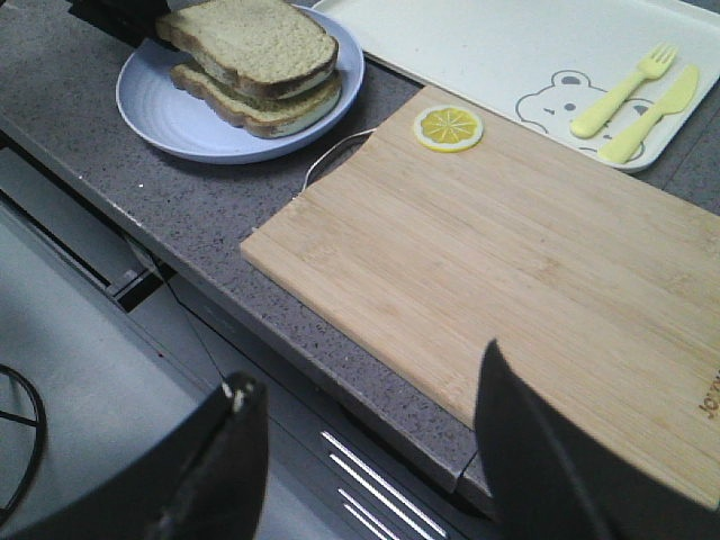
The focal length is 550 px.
What's nearer the camera in this picture, the spot at pixel x=647, y=27 or the spot at pixel x=263, y=307? Answer: the spot at pixel x=263, y=307
Find the depth of the spot at pixel x=199, y=107. Answer: about 52.0 cm
Please report the distance between the lens and the spot at pixel x=539, y=313. Answer: about 36.4 cm
